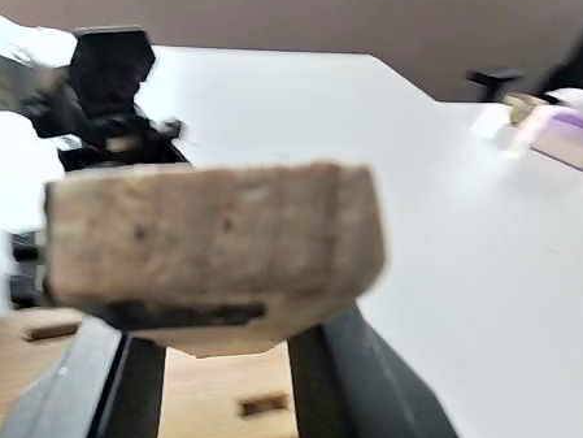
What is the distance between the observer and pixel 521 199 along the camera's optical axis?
0.56m

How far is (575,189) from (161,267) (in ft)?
2.29

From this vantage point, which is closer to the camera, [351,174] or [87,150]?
[351,174]

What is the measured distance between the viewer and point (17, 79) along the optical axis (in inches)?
10.36

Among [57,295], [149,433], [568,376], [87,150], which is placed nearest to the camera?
[57,295]

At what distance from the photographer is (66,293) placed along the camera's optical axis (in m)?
0.05

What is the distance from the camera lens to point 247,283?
50 mm

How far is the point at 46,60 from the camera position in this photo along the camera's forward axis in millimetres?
259

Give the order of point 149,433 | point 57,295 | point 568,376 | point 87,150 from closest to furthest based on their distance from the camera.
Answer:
point 57,295 → point 149,433 → point 87,150 → point 568,376

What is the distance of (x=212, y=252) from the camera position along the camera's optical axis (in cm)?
5.0

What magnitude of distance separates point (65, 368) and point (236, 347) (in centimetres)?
3.3

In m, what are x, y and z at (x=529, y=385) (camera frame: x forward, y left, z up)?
(0.316, -0.181, -0.128)

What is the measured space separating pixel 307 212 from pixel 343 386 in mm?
28

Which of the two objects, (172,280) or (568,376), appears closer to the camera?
(172,280)

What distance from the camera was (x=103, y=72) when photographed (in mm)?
219

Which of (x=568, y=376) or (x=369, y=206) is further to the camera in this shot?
(x=568, y=376)

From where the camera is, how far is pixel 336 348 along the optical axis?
6.6 cm

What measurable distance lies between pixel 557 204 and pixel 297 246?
617 mm

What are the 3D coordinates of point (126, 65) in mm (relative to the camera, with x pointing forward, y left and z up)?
(223, 93, 87)

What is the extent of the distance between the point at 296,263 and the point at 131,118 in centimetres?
21.9

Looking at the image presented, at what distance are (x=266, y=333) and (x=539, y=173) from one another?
2.224ft

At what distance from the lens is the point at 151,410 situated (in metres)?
0.07

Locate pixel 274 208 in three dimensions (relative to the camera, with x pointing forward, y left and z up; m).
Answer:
(0.053, 0.002, 0.001)
